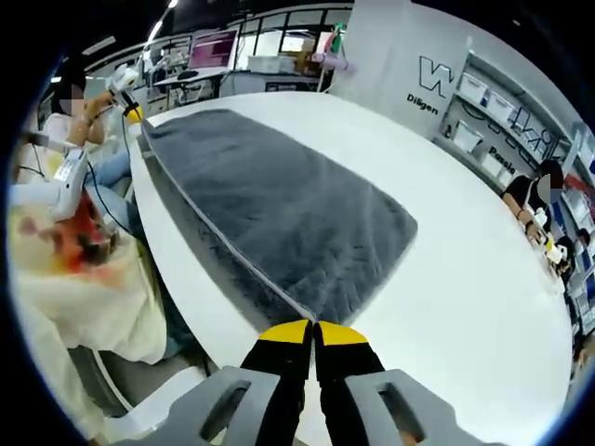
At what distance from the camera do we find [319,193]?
294 mm

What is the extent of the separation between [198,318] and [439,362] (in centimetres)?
26.2

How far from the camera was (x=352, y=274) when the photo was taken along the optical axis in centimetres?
20.9

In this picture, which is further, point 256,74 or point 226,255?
point 256,74

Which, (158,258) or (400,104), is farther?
(400,104)

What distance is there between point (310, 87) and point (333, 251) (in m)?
2.98

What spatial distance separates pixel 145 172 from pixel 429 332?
1.712 feet

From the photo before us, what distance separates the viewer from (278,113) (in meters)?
0.56

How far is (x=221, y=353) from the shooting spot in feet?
0.44

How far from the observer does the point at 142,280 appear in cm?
33.5

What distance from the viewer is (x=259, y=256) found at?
0.20 m

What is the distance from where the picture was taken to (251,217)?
0.761 ft

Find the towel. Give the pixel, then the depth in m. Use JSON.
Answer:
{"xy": [279, 215], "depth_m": 0.249}

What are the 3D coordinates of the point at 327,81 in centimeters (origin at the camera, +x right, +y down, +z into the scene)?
(28.4, -221.2, 226.9)

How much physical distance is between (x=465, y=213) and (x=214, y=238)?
1.771ft

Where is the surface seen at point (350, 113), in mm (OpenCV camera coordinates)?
(186, -527, 754)

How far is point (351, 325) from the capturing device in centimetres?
17.6

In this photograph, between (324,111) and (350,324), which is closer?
(350,324)

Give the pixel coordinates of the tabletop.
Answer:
(483, 279)
